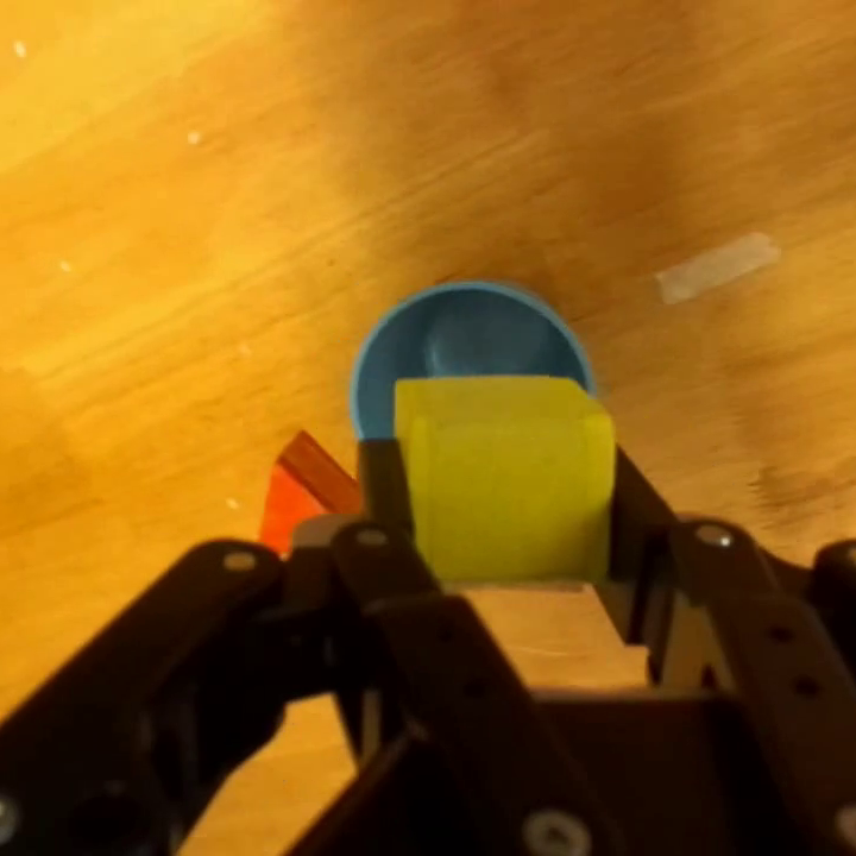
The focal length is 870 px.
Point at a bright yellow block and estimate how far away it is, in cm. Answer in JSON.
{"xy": [507, 438], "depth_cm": 14.4}
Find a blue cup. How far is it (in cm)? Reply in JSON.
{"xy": [474, 328], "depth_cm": 33.0}
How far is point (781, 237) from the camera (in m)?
0.310
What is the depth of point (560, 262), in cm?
33.3
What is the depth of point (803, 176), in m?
0.303
